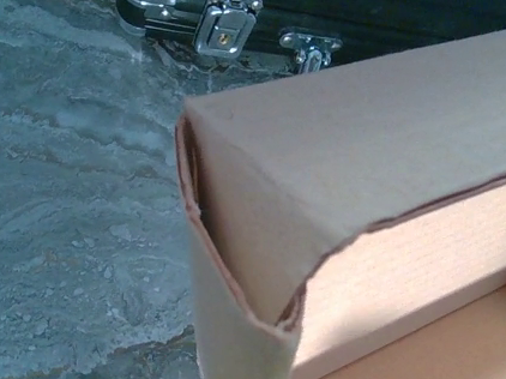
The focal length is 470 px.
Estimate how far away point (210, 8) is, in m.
0.220
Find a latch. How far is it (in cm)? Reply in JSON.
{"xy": [228, 19], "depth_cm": 22.5}
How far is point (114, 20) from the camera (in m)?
0.252
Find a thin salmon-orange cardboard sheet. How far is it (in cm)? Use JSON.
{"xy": [398, 211], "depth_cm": 5.2}
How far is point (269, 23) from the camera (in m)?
0.236
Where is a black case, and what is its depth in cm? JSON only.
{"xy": [345, 16], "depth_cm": 23.8}
